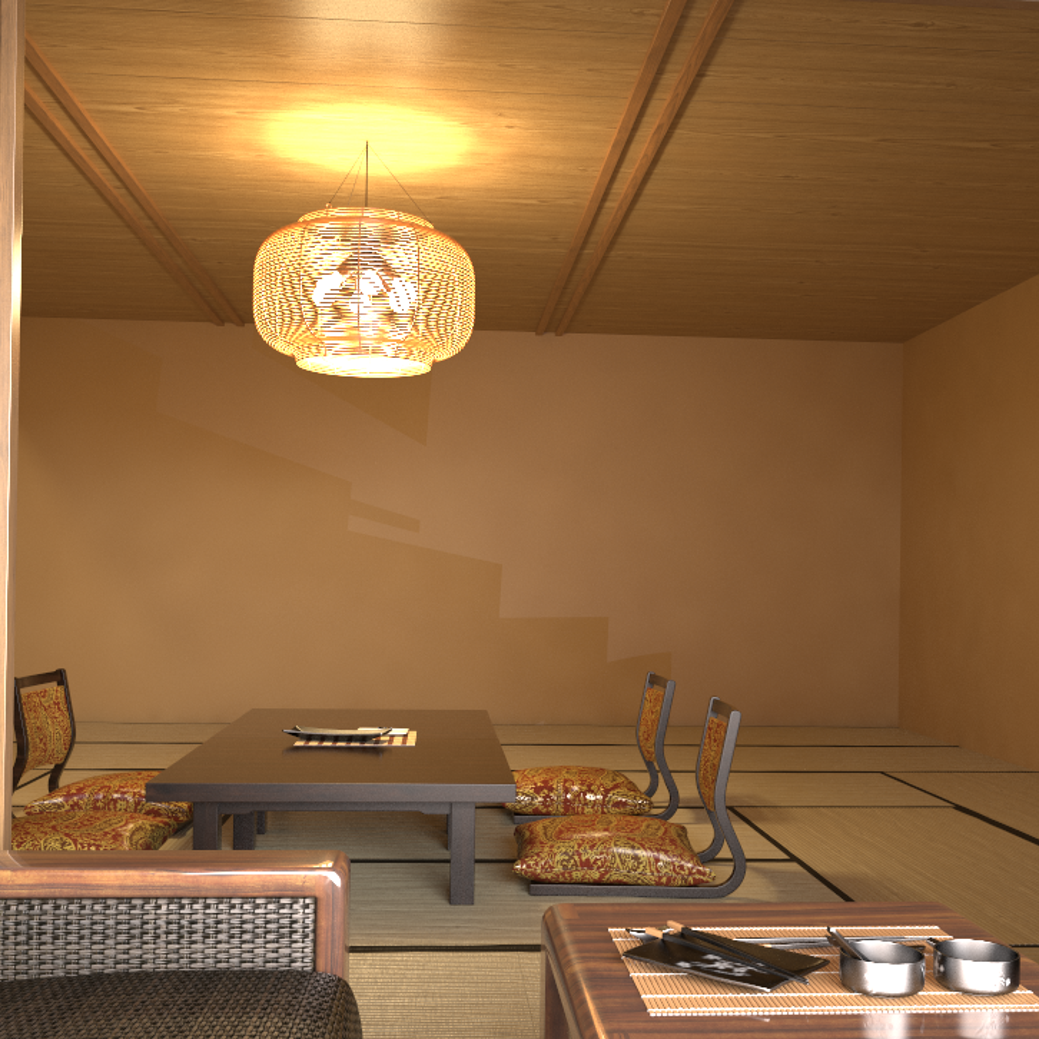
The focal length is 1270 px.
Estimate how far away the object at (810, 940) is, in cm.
145.8
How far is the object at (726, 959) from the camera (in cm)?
133.9
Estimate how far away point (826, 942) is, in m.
1.442
